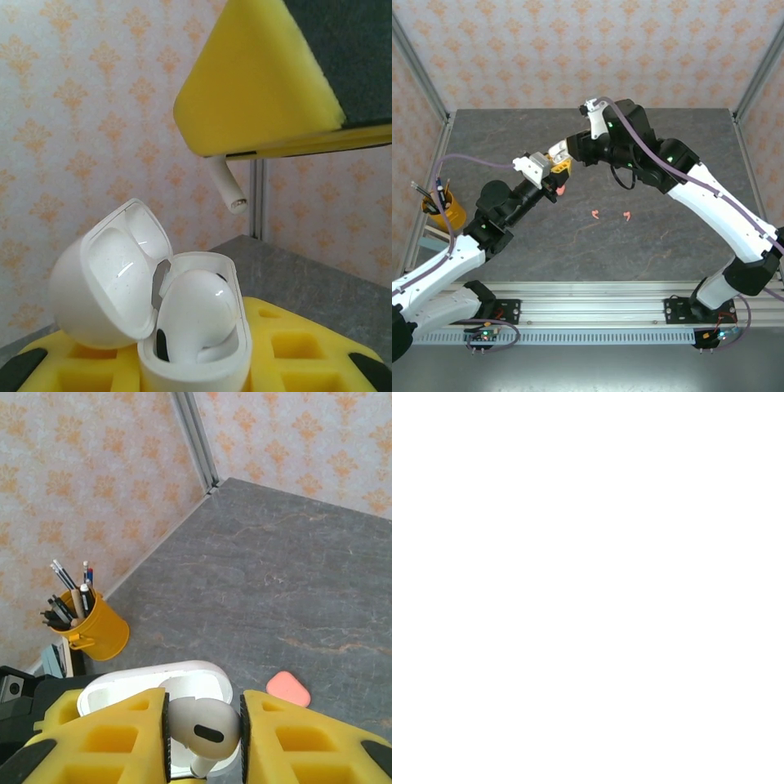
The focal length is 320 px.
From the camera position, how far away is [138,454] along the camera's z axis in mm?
700

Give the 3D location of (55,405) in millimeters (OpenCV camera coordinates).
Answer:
(-241, -313, 548)

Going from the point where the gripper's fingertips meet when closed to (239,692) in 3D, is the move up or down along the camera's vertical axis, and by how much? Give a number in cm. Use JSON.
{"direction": "down", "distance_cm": 12.5}

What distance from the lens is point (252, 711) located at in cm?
7.7

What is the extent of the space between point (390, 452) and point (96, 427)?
52.5 centimetres

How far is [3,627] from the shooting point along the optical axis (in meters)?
0.644

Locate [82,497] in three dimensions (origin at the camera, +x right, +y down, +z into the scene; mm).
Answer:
(-229, -184, 648)

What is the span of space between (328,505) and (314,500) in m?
0.035

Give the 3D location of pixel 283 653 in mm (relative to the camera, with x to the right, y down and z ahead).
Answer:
(137, 104, 499)

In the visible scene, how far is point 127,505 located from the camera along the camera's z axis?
2.401 ft

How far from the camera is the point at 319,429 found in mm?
552

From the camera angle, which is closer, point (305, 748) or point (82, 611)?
point (305, 748)

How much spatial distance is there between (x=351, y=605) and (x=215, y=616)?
9.08 inches

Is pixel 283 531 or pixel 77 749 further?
pixel 283 531

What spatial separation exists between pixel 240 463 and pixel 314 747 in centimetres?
76.7

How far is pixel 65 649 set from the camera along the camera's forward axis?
1.955ft

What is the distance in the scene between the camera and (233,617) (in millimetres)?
568

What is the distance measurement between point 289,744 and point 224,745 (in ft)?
0.059

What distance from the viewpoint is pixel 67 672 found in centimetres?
56.3

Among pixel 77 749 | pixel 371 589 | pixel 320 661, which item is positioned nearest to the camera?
pixel 77 749

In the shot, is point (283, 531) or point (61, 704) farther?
point (283, 531)

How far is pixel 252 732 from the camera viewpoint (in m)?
0.070

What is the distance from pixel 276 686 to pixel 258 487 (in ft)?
1.615

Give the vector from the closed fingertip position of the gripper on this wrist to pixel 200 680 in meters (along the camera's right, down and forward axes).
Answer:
(-0.002, 0.000, 0.027)

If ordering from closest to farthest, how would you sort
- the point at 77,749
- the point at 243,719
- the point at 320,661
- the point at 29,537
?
1. the point at 77,749
2. the point at 243,719
3. the point at 320,661
4. the point at 29,537

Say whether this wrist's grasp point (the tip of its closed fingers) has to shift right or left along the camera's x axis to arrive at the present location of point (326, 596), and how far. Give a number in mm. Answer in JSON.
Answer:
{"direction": "right", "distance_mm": 219}

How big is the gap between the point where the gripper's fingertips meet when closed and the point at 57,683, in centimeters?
8.8
